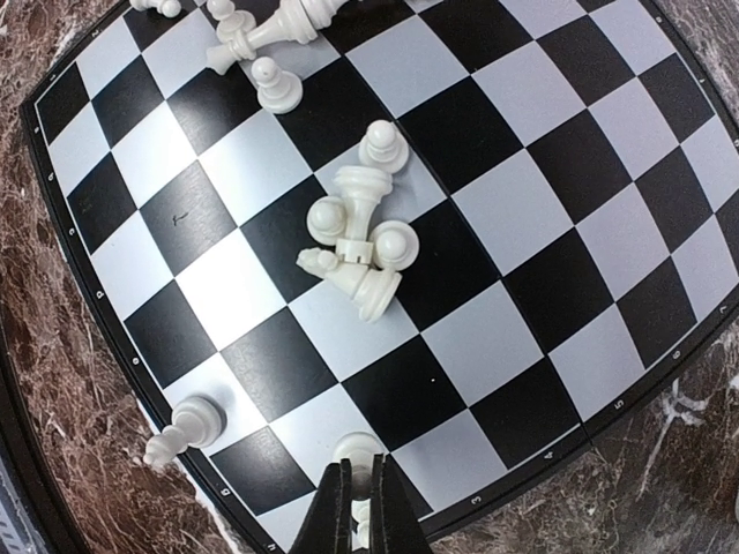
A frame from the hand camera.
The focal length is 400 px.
### What's farther from the viewpoint: the point at (47, 232) or the point at (390, 22)?
The point at (47, 232).

### How far off is the point at (443, 360) from whoever took this picture?
12.6 centimetres.

### What's the depth to the point at (196, 70)?
13.1 centimetres.

### From this vantage point, how far off is the point at (166, 479)?
15.8 centimetres.

### Depth estimate for the point at (498, 539), please.
14.4 centimetres.

